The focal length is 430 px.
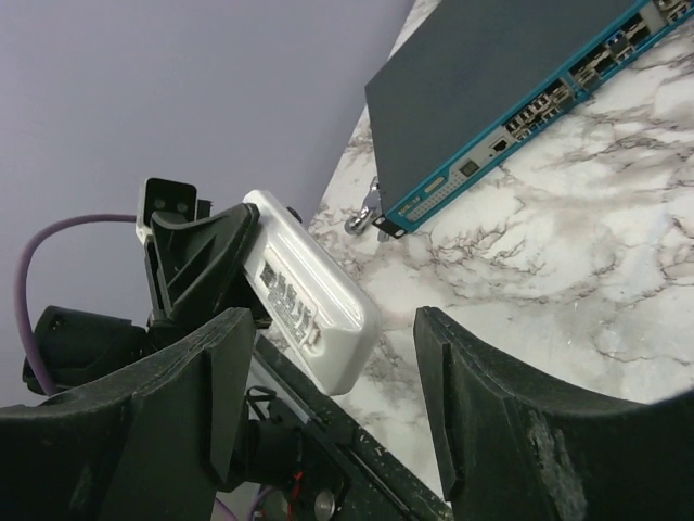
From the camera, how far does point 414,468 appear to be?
35.5cm

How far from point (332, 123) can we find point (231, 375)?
687 mm

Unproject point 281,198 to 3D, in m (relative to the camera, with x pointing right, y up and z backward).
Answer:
(-0.117, 0.110, -0.727)

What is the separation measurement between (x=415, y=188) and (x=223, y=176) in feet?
1.194

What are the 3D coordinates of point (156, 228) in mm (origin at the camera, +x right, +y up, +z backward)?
(-135, 24, -296)

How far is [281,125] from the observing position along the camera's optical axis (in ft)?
2.330

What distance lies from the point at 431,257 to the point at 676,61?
0.826 ft

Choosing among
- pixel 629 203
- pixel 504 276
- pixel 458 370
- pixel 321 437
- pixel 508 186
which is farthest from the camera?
pixel 321 437

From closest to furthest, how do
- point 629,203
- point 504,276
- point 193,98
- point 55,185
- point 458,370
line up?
point 458,370
point 629,203
point 504,276
point 55,185
point 193,98

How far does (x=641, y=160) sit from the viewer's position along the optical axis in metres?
0.307

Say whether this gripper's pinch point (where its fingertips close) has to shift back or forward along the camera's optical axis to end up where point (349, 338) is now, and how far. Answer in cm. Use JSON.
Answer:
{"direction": "forward", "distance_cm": 2.7}

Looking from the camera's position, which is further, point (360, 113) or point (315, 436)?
point (360, 113)

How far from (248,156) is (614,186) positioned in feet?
1.753

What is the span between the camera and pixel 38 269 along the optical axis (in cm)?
57.7

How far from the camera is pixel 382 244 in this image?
1.720ft

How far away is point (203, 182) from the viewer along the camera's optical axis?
662 mm

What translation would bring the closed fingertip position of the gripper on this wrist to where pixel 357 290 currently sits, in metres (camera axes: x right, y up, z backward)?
(0.009, 0.007, -0.040)

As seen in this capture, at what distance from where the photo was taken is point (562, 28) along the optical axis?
0.365 metres

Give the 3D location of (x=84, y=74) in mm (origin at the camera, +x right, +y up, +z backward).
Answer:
(-360, 255, -570)

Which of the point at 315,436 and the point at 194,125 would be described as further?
the point at 194,125

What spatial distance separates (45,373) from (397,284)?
0.322m

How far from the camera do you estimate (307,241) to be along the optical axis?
0.215 metres

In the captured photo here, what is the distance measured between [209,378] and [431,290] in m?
0.340

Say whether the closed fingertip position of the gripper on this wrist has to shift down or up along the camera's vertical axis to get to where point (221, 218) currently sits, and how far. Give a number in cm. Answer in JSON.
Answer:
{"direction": "up", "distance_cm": 4.5}

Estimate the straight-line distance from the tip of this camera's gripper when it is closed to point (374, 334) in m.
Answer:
0.034

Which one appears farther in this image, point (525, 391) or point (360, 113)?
point (360, 113)

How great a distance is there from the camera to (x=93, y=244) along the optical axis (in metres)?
0.605
